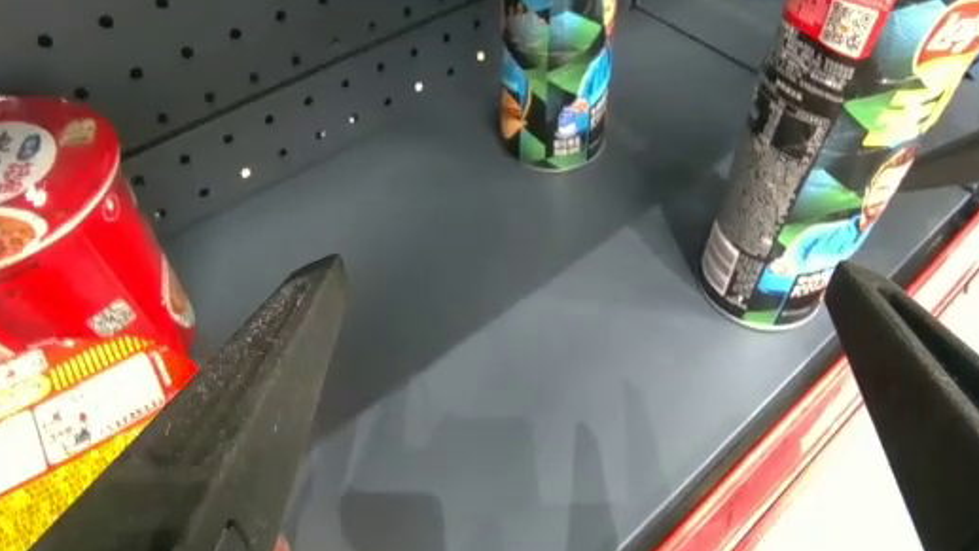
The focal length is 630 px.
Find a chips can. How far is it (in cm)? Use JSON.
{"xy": [889, 25], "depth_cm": 19.4}
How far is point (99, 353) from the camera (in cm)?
17.8
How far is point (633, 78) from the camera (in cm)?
44.4
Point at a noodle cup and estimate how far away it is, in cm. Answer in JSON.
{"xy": [52, 269], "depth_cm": 21.5}
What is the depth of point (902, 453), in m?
0.101
